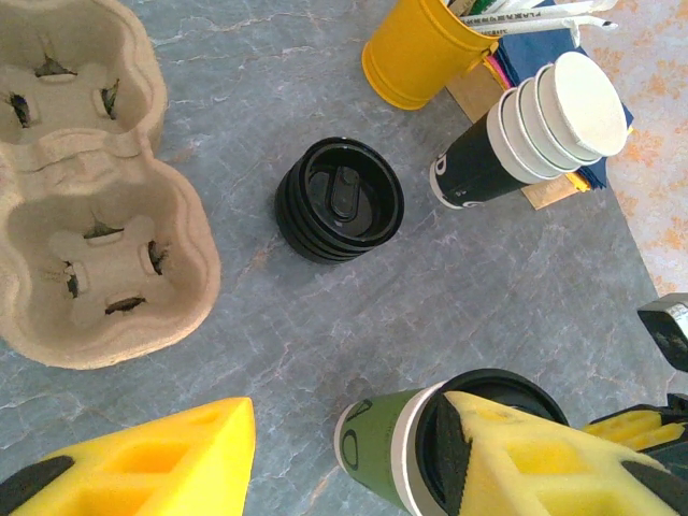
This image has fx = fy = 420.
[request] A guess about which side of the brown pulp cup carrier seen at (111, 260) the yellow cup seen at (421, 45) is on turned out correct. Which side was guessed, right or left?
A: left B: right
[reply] B: right
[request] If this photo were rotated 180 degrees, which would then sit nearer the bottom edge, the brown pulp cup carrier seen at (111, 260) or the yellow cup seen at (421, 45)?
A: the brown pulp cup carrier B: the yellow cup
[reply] B: the yellow cup
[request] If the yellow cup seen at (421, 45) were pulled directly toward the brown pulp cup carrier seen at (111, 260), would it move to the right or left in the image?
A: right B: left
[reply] B: left
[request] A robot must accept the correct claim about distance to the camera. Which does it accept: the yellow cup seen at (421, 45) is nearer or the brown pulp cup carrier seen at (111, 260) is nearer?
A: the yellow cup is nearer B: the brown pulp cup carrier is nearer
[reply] B: the brown pulp cup carrier is nearer
